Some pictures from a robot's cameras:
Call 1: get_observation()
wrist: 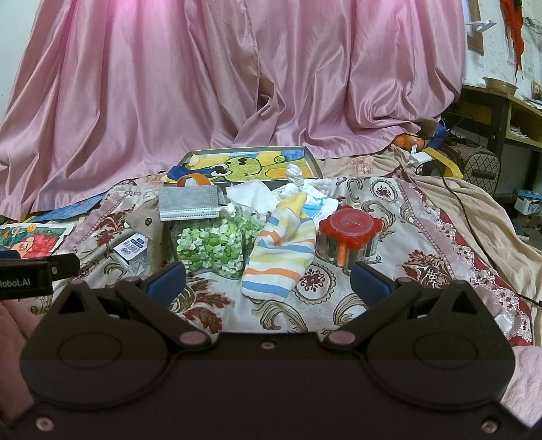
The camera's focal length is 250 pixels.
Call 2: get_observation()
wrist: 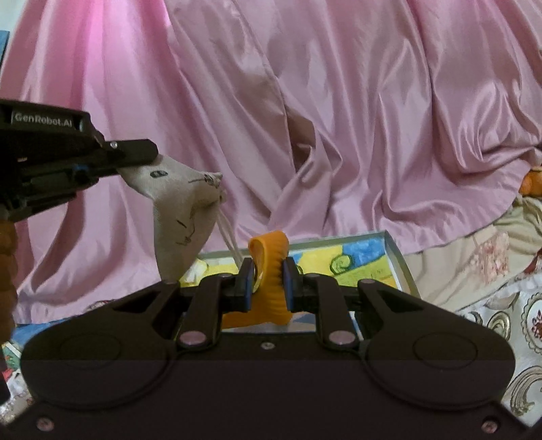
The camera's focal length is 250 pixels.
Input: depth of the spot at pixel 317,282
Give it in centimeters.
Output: about 9.2 centimetres
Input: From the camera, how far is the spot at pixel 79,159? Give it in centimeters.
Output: about 11.9 centimetres
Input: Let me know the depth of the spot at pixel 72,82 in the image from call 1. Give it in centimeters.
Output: about 53.7 centimetres
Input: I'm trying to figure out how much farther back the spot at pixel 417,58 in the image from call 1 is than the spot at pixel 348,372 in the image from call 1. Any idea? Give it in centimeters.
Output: about 67.1 centimetres
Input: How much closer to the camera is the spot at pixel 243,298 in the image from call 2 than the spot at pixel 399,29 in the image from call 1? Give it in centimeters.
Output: 59.8 centimetres
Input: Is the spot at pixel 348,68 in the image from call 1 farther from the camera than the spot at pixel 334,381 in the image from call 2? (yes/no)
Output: yes
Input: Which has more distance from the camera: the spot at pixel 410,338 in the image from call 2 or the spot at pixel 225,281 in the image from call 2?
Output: the spot at pixel 225,281 in the image from call 2
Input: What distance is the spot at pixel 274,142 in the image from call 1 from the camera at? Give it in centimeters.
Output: about 91.8 centimetres
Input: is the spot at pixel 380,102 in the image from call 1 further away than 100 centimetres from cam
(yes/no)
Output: no
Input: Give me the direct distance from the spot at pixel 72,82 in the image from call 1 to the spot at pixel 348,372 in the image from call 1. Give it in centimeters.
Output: about 91.9 centimetres
